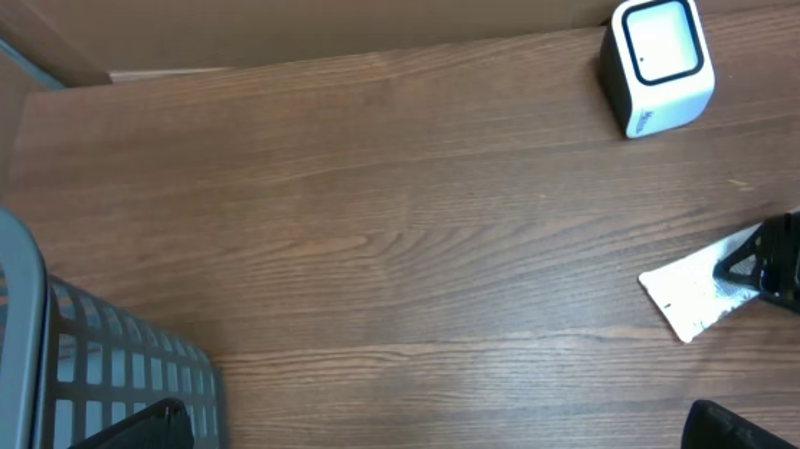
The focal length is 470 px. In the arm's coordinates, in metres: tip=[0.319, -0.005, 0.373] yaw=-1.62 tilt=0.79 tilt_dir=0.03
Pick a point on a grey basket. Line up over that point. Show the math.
Grey basket: at (71, 364)
Where the gripper would land: (457, 422)
Offset right in the image ≈ -0.221 m
Offset up in the image ≈ 0.028 m
Image right, in the arm's axes = (cos(yaw), sin(yaw)) = (cos(-1.62), sin(-1.62)) = (-0.049, -0.999)
Image up, in the arm's axes = (-sin(yaw), cos(yaw)) = (0.999, -0.049)
Move = offset right * image right + offset up * image up = -0.221 * (-0.049, -0.999) + 0.028 * (0.999, -0.049) = (0.039, 0.219) m
New position = tip + move = (0.319, -0.005) + (0.039, 0.219) = (0.358, 0.214) m
Length of the move = sqrt(0.039^2 + 0.219^2) = 0.222 m
Lined up before the move (within 0.02 m)? 0.222 >= 0.02, so no
